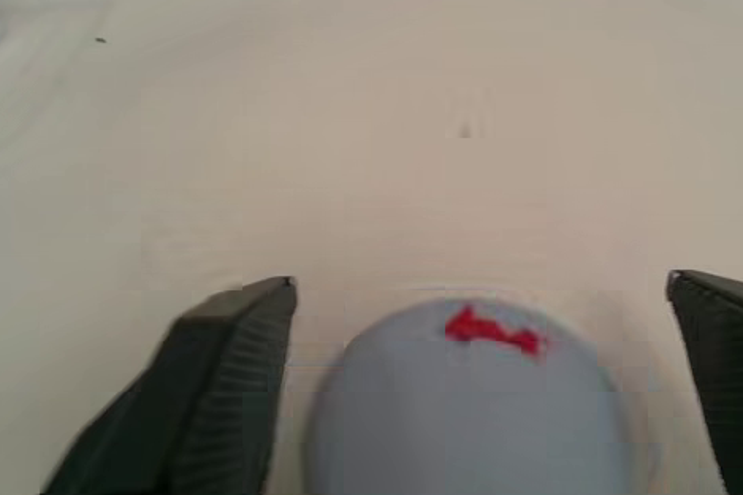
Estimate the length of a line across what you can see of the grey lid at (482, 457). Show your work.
Physical size: about 4.8 cm
Edges: (305, 475), (631, 443)
Apparent size = sqrt((631 - 305)^2 + (475 - 443)^2) = 328 px
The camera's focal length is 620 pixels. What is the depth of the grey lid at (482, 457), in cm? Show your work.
Distance = focal length * physical size / apparent size = 620 * 4.8 / 328 = 9.1 cm
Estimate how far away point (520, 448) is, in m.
0.085
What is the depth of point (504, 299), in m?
0.122
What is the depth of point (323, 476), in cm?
8.6
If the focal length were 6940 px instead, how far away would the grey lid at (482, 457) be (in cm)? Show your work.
Distance = focal length * physical size / apparent size = 6940 * 4.8 / 328 = 101.6 cm
